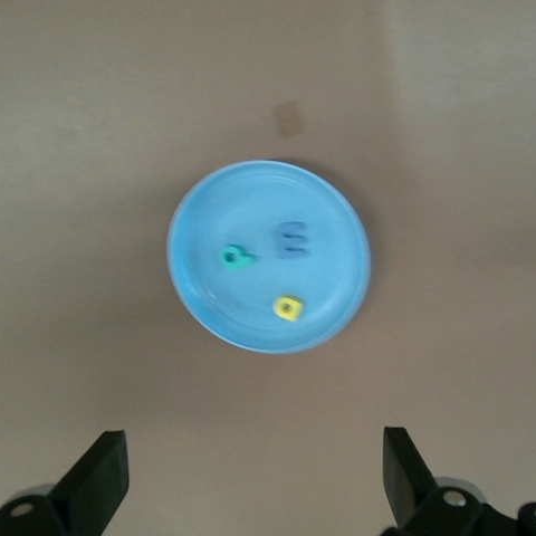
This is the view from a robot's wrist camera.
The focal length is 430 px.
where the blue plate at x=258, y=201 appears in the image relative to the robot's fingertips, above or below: above
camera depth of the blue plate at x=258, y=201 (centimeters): 42.4
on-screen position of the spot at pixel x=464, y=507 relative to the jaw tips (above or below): below
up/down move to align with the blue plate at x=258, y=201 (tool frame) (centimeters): up 10.9
